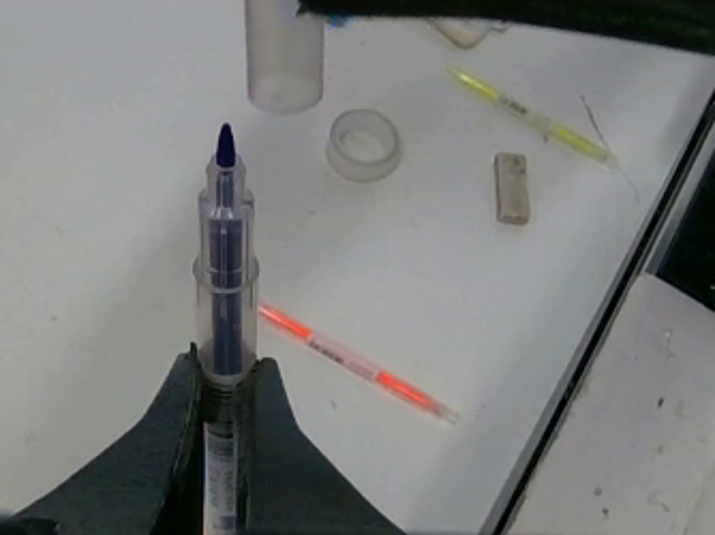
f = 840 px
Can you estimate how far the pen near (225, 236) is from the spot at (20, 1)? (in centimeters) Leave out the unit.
59

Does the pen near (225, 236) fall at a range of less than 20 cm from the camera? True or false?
true

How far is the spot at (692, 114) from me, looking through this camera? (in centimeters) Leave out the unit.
69

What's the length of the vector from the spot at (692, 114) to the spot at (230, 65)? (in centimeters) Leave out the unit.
37

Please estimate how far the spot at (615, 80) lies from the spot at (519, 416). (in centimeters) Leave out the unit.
31

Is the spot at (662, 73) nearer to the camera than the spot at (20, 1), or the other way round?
spot at (20, 1)

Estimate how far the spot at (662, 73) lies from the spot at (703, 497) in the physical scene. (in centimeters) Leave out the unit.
35

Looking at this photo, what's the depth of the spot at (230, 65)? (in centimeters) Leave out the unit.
62

